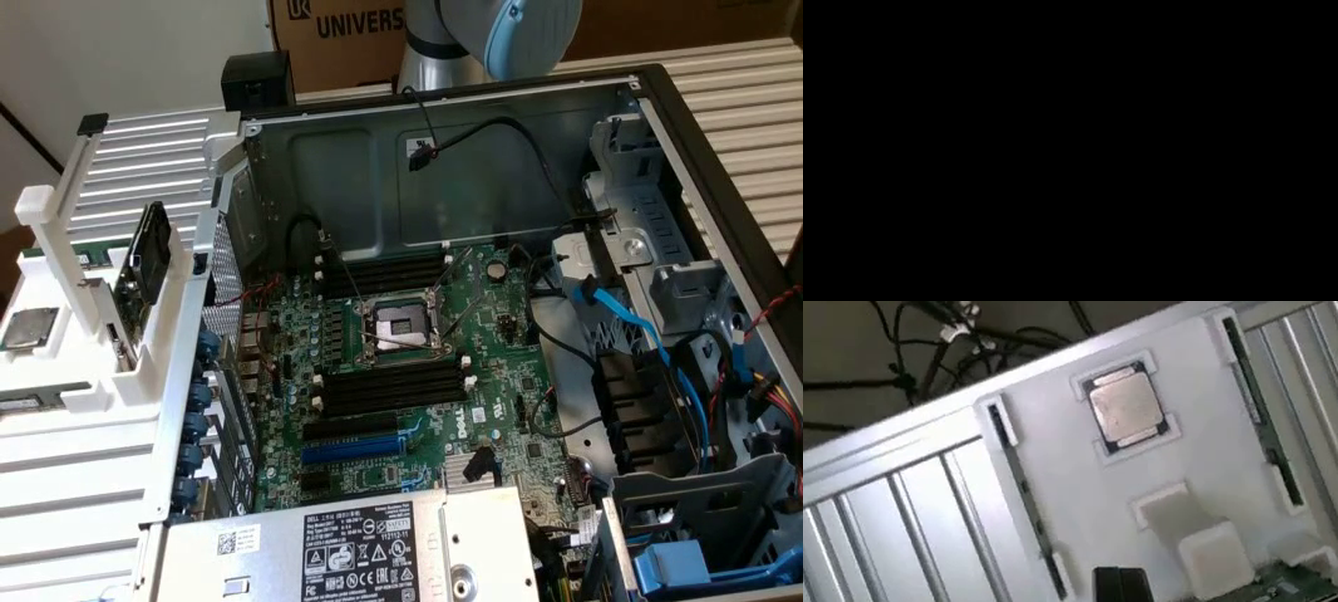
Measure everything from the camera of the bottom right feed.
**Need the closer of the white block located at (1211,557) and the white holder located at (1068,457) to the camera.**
The white block is closest.

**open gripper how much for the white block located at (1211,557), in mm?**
26 millimetres wide.

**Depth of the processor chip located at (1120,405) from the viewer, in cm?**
I'd say 37.2 centimetres.

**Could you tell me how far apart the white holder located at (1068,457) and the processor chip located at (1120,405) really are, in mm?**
Somewhere around 51 millimetres.

